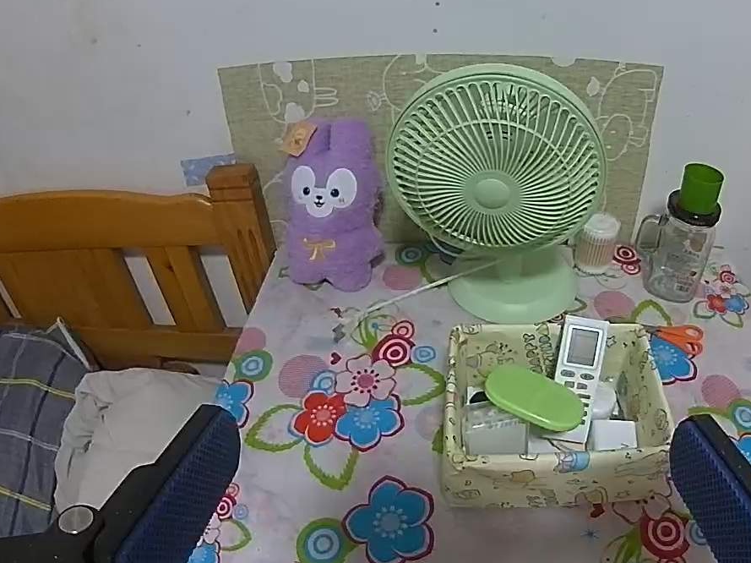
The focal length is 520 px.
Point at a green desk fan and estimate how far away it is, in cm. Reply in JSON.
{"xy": [494, 153], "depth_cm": 46.3}
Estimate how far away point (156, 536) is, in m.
0.07
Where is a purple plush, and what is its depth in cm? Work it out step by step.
Position in the image: (334, 240)
Edge pixels: (331, 121), (335, 288)
Size in the image = sqrt((335 - 331)^2 + (288 - 121)^2) = 167 px
Real size ≈ 22.5 cm
Depth = focal length * real size / size in the image = 520 * 22.5 / 167 = 70.1 cm
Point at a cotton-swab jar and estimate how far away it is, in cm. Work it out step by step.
Position in the image: (597, 240)
Edge pixels: (587, 273), (603, 213)
Size in the image = sqrt((603 - 587)^2 + (273 - 213)^2) = 62 px
Real size ≈ 9.1 cm
Depth = focal length * real size / size in the image = 520 * 9.1 / 62 = 76.3 cm
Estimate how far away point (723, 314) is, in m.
0.65
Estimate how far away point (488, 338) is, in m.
0.52
